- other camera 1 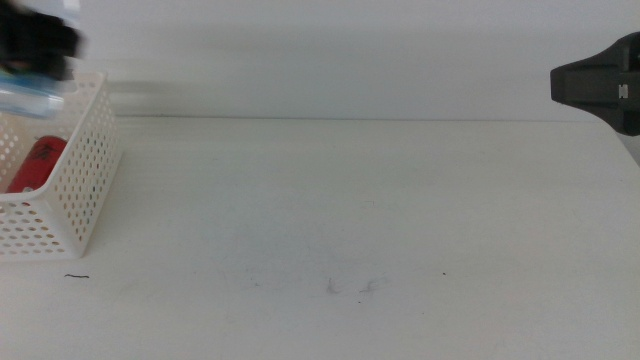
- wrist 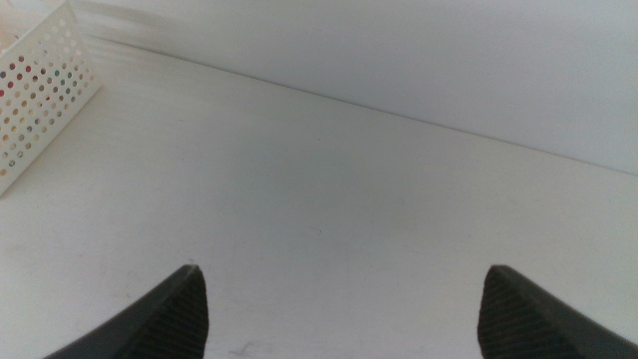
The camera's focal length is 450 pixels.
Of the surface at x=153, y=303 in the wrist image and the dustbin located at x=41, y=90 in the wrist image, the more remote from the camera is the dustbin located at x=41, y=90 in the wrist image.
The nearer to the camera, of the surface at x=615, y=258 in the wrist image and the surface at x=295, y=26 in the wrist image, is the surface at x=615, y=258 in the wrist image.
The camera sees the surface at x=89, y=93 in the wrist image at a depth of 665 millimetres.
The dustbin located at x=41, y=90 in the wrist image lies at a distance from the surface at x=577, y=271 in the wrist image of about 670 millimetres.
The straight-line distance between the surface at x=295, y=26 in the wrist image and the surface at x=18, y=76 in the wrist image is 339 millimetres.
